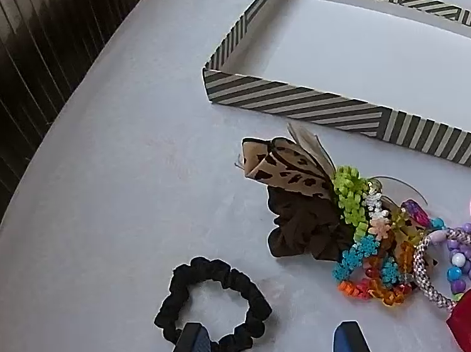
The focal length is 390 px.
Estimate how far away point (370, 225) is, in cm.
22.7
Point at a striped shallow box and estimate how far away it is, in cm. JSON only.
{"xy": [284, 100], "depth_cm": 29.2}
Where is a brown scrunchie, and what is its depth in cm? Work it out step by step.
Pixel: (309, 224)
Endpoints: (275, 221), (351, 227)
Span in pixels = √((351 - 275)² + (227 - 221)²) = 76 px
Physical span ≈ 4.7 cm
Distance = focal length · physical span / span in pixels = 390 · 4.7 / 76 = 24.1 cm
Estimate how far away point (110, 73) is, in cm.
34.5
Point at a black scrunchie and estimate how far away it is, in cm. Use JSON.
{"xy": [204, 269], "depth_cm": 23.6}
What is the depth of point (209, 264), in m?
0.235
